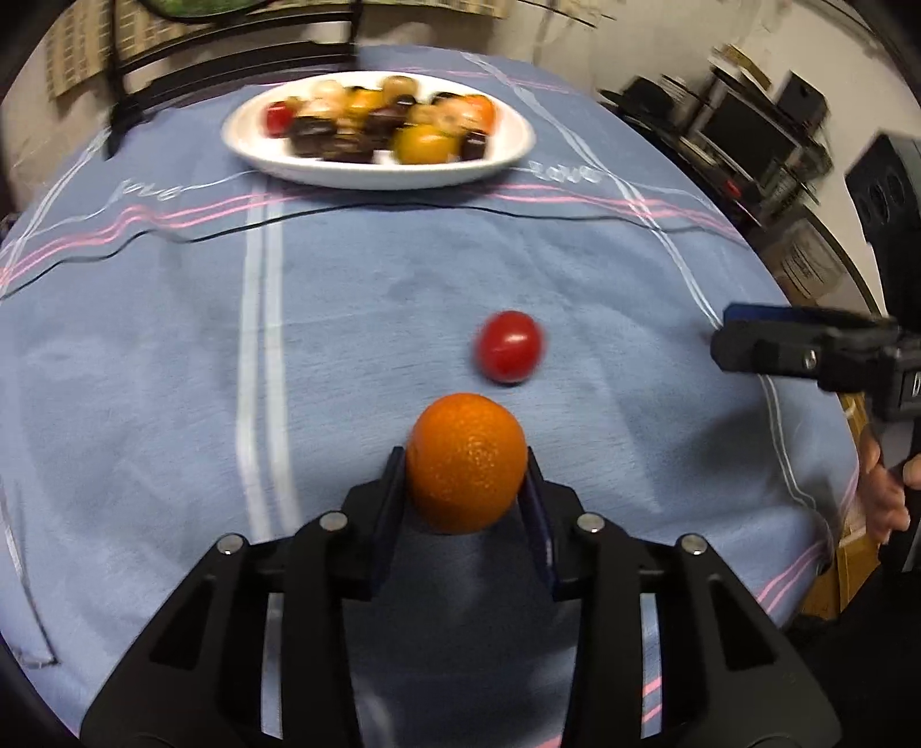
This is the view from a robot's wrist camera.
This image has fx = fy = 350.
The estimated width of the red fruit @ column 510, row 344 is 0.03 m.
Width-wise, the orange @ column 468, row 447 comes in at 0.04 m.
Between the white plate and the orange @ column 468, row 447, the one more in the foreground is the orange.
